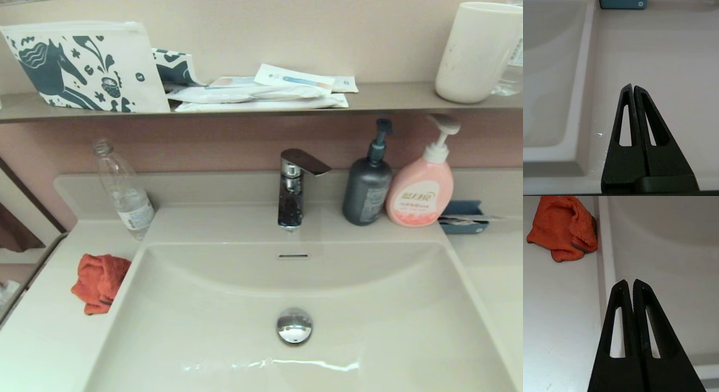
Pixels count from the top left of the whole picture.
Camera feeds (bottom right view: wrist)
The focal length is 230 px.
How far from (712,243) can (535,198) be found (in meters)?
0.38

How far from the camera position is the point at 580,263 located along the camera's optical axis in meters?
0.39

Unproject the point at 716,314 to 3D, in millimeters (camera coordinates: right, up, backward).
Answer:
(170, -37, -423)

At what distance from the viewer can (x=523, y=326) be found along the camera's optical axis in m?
0.32

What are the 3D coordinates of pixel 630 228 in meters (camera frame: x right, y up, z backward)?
(0.017, 0.129, -0.459)

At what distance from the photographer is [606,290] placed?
29.8 cm

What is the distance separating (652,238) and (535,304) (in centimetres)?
27.1

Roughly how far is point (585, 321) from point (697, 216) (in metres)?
0.31

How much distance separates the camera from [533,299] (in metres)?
0.35

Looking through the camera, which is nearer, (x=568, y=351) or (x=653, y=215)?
(x=568, y=351)

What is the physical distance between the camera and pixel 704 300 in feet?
1.43

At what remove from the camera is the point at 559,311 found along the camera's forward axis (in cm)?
34.3

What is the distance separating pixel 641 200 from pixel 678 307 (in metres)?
0.21

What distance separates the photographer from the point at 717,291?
17.90 inches

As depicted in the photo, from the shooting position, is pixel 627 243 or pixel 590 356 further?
pixel 627 243

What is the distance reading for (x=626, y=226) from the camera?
0.45m

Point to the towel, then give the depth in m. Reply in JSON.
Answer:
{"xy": [563, 232], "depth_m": 0.380}

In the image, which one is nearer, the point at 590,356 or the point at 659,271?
the point at 590,356
